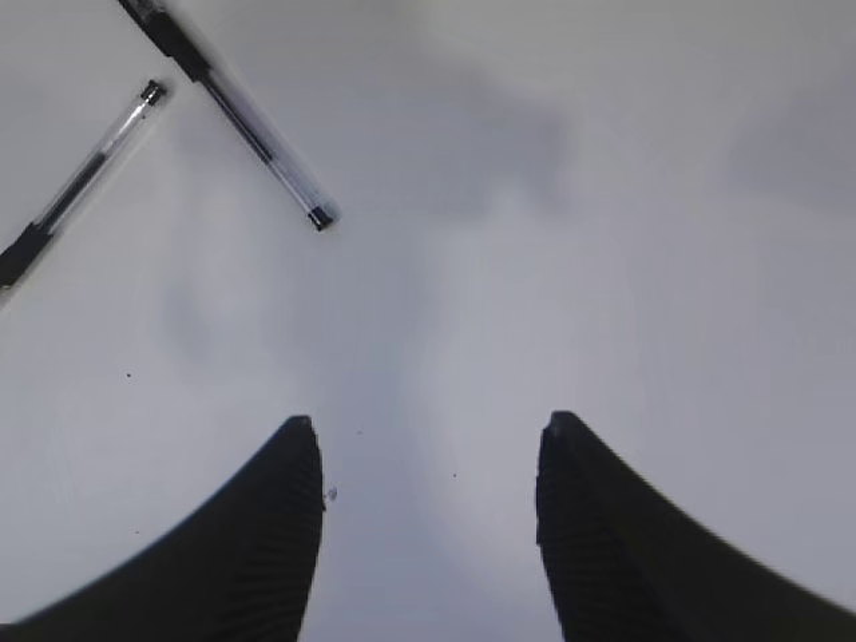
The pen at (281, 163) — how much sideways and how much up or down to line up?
2.3 in left; 0.3 in up
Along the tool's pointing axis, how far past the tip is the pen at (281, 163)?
7.4 in
